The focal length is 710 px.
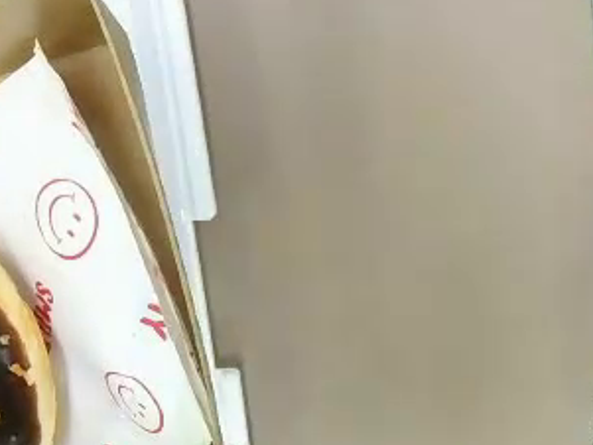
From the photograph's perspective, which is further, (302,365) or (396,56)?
(302,365)

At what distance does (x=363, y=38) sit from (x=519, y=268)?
17.4 centimetres

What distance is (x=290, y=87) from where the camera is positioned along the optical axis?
1.376 ft

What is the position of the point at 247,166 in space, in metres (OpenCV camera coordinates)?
(-0.029, -0.034, 0.431)

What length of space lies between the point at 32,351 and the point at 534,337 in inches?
15.32

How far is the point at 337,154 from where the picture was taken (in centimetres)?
43.0

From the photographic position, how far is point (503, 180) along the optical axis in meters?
0.435

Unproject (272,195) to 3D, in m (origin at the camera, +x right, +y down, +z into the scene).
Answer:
(-0.014, -0.016, 0.435)

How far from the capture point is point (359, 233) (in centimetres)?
44.2

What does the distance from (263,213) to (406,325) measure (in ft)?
0.389

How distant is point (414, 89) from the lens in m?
0.421

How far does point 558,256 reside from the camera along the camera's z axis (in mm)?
447

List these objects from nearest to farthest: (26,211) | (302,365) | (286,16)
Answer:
(26,211) → (286,16) → (302,365)

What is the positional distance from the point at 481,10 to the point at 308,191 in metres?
0.153

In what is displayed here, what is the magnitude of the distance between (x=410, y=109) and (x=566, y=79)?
0.102 m

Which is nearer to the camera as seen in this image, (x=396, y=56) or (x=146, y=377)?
(x=146, y=377)

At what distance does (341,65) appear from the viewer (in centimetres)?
41.7

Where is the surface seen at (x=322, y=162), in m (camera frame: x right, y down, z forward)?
(0.016, -0.036, 0.431)

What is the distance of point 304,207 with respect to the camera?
1.437ft

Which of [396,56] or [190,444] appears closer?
[190,444]

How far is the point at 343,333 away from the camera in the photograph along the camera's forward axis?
45.8 centimetres

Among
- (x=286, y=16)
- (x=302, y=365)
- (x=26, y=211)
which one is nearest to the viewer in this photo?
(x=26, y=211)

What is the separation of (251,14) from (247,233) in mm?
133
